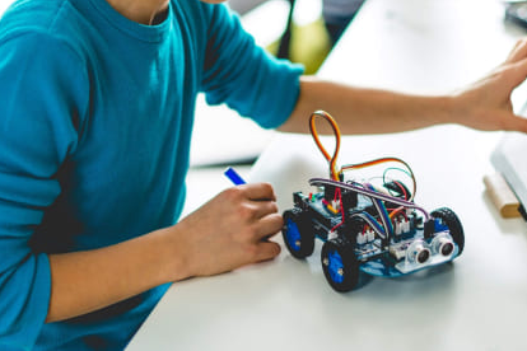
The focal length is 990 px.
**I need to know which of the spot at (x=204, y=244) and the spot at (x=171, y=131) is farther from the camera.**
the spot at (x=171, y=131)

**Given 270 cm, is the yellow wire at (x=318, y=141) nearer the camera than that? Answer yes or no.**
yes

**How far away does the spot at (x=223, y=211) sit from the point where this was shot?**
113.8 cm

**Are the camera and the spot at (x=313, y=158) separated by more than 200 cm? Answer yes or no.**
no

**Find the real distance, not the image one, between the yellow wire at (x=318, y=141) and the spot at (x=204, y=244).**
18.2 cm

